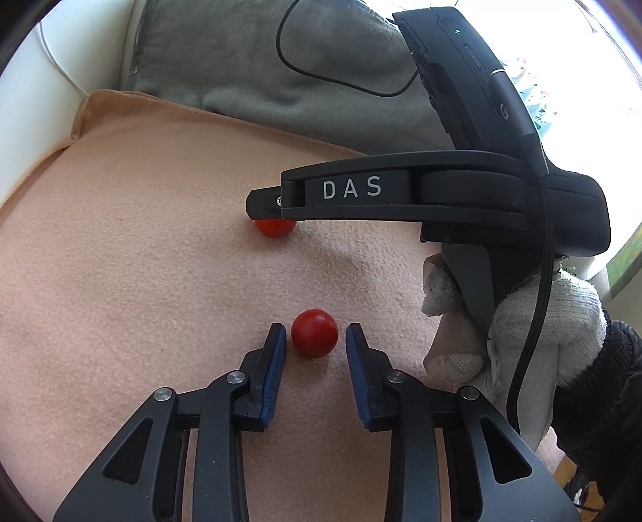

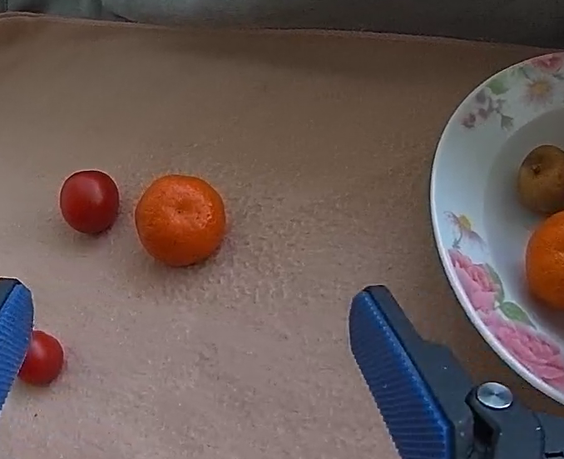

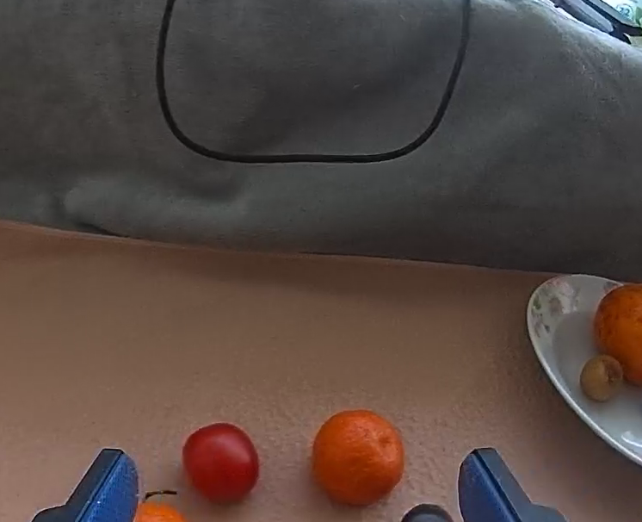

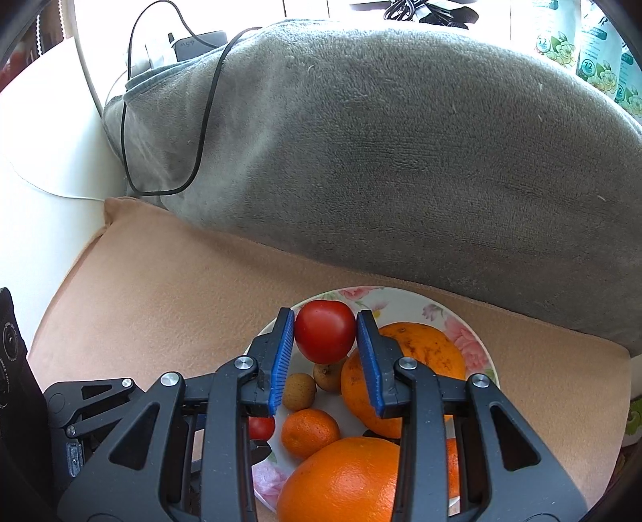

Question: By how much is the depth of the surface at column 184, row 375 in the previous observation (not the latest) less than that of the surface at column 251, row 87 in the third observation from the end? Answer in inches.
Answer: 1.7

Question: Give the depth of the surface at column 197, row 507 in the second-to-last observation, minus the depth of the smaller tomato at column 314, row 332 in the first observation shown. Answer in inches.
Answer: 3.2

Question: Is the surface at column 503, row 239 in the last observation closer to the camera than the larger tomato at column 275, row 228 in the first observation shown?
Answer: yes

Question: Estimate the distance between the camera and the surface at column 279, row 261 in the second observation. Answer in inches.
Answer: 8.9

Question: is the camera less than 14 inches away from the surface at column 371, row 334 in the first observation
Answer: yes

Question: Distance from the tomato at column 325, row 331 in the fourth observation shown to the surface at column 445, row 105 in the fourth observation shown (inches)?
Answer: 4.5

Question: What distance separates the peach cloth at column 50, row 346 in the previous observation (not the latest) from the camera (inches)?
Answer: 9.7

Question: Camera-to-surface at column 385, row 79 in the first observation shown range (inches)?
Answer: 8.1

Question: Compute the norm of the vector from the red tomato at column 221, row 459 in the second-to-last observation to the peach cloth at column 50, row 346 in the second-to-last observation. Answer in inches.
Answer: 4.7

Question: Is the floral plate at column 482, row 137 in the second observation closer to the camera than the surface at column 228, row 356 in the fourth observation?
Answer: no

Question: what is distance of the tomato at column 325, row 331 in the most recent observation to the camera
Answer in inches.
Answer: 4.4

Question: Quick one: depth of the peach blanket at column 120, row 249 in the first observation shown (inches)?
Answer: 4.4

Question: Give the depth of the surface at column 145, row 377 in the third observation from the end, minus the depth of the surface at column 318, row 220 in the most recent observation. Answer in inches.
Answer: 2.0

